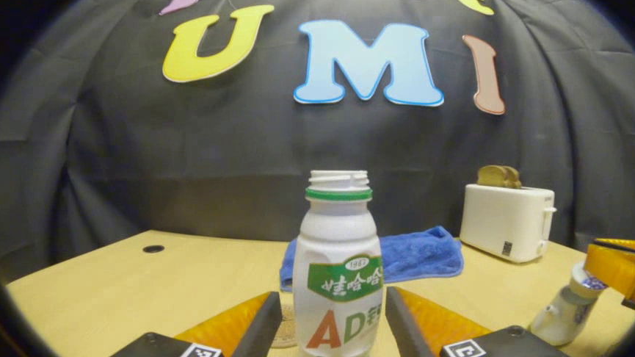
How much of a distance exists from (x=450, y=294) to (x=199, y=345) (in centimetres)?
33.4

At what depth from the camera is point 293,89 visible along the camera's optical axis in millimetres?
541

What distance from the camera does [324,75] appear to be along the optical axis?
534 millimetres

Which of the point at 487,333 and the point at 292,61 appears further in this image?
the point at 292,61

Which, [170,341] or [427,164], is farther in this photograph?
[427,164]

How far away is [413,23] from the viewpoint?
521 mm

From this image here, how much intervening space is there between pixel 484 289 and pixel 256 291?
0.360 m

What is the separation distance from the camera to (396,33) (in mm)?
521

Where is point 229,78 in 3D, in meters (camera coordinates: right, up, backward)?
(-0.236, 0.307, -0.545)

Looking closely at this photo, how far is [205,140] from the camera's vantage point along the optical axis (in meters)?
0.556

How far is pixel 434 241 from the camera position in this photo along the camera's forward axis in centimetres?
39.6

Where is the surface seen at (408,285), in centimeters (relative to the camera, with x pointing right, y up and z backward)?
(14.4, -19.1, -31.6)

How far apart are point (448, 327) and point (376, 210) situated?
0.478 metres

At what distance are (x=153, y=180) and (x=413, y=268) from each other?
2.329 ft

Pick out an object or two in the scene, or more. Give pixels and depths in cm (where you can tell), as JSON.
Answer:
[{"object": "teapot", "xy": [563, 315]}, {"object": "coaster", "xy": [282, 333], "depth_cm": 20.5}, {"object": "desk", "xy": [150, 289], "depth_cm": 27.1}]

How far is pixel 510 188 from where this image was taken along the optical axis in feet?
1.249

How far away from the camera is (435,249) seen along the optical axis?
0.380 metres

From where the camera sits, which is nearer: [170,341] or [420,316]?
[170,341]
